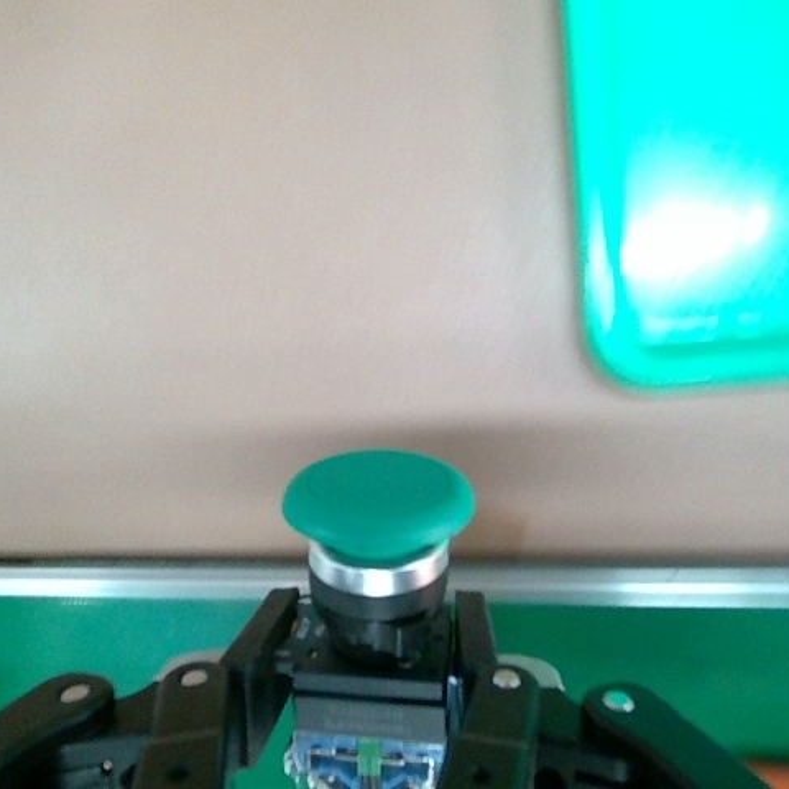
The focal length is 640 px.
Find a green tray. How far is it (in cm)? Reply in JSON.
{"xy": [756, 138], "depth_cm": 26.3}
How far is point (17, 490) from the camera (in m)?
0.329
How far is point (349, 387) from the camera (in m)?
0.297
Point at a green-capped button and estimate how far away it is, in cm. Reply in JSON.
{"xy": [373, 505], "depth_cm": 13.2}
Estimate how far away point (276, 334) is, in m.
0.301
